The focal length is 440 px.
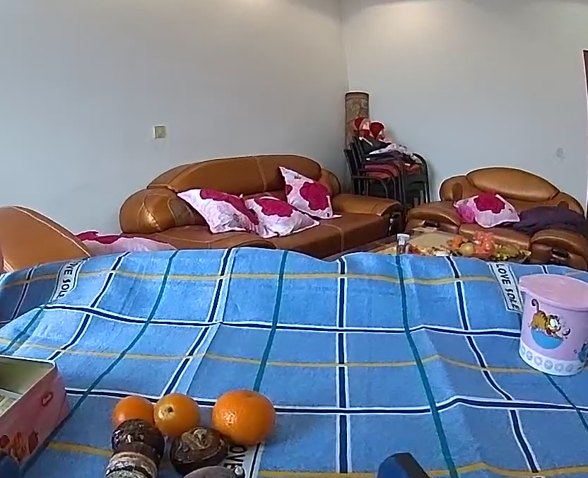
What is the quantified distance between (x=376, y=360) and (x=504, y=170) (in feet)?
12.407

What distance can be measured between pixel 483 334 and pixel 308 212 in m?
2.668

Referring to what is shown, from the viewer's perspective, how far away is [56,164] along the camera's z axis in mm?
2283

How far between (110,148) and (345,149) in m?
2.483

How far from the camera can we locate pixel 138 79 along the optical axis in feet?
8.808

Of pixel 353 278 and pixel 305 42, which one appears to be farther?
pixel 305 42

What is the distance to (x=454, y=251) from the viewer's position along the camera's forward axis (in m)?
1.991

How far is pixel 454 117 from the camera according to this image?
403.0 cm

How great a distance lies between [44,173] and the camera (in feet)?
7.287

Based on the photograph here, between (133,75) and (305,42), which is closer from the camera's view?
(133,75)

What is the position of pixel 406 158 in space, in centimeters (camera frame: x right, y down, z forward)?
(110.6, -79.9, 408.8)

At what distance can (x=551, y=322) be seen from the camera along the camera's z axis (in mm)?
387

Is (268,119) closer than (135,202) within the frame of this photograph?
No

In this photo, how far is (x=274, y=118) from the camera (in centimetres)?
374.3

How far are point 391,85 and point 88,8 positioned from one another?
305.6 centimetres

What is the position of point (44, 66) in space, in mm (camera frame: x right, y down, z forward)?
(-1389, -1121, 2153)

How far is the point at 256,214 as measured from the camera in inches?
106.60
